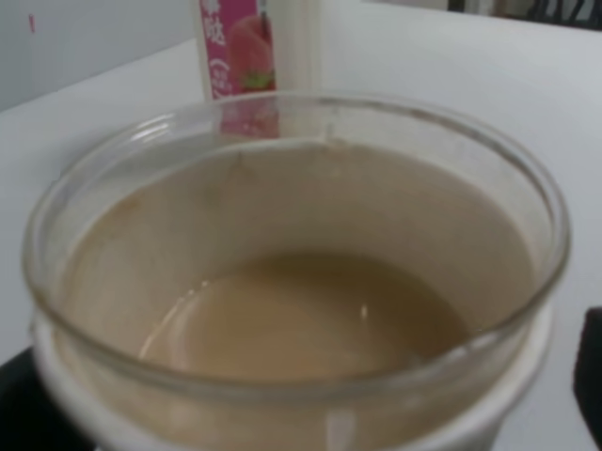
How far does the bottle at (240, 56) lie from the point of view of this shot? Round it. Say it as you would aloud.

thirty centimetres

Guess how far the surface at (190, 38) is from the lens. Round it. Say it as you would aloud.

forty-seven centimetres

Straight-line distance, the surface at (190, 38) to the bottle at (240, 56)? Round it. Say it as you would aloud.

nineteen centimetres

